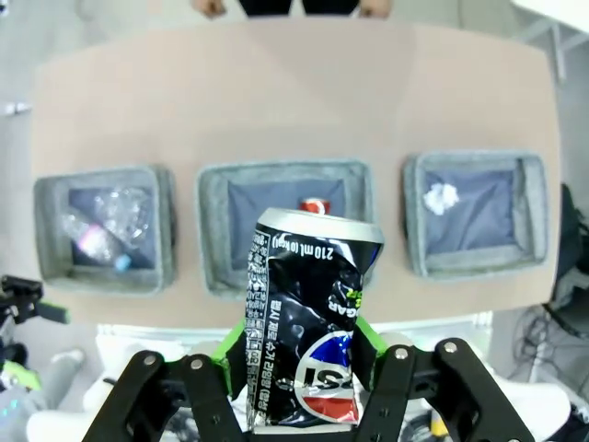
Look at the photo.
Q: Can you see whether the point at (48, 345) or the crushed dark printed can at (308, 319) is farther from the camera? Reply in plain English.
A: Comparing the point at (48, 345) with the crushed dark printed can at (308, 319), the object at greater depth is the point at (48, 345).
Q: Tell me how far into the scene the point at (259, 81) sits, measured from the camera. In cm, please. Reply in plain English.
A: Relative to the camera, the point at (259, 81) sits at a depth of 57.3 centimetres.
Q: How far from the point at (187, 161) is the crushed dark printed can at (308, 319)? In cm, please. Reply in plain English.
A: Between the crushed dark printed can at (308, 319) and the point at (187, 161), the distance is 54.5 centimetres.
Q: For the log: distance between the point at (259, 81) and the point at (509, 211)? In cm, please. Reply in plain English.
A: In the real scene, the point at (259, 81) and the point at (509, 211) are separated by 55.9 centimetres, point to point.
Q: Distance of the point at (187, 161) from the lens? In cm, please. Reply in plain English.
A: Measured from the camera, the point at (187, 161) is 59.2 centimetres away.
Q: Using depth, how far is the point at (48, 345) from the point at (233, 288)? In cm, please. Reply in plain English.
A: A string stretched from the point at (48, 345) to the point at (233, 288) would measure 186.2 centimetres.
